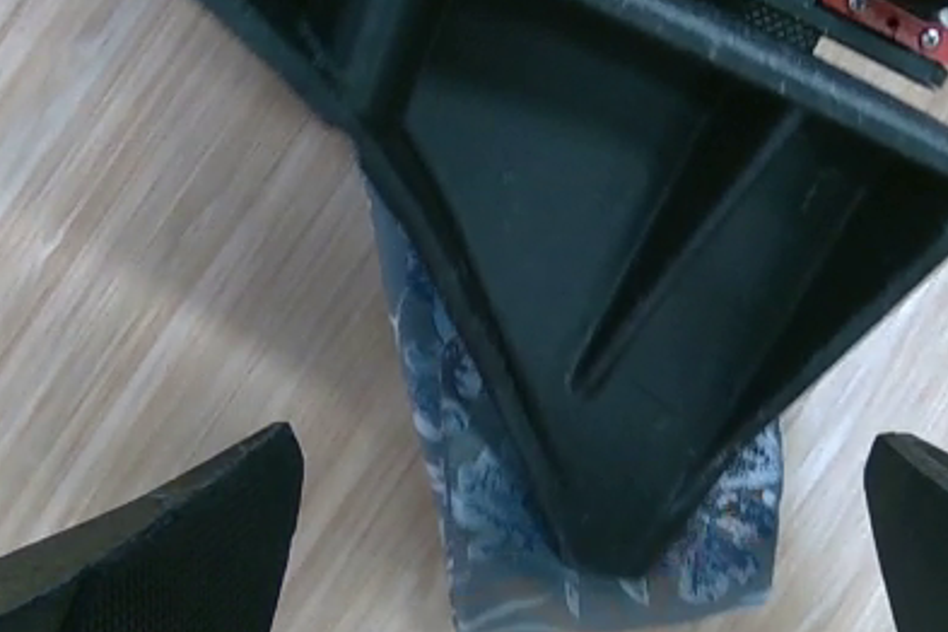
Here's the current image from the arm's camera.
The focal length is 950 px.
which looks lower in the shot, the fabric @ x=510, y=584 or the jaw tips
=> the fabric @ x=510, y=584
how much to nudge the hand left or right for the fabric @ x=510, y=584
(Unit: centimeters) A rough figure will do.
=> left by 1 cm
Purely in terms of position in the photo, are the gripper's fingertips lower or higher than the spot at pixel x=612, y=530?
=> higher
